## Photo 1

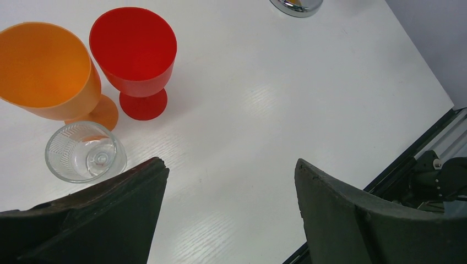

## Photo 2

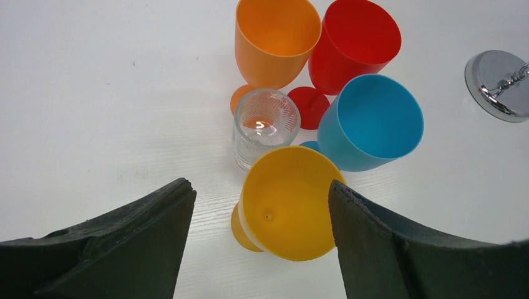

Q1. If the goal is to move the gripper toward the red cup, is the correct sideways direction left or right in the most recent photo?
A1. Right.

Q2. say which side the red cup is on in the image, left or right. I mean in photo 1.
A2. Left.

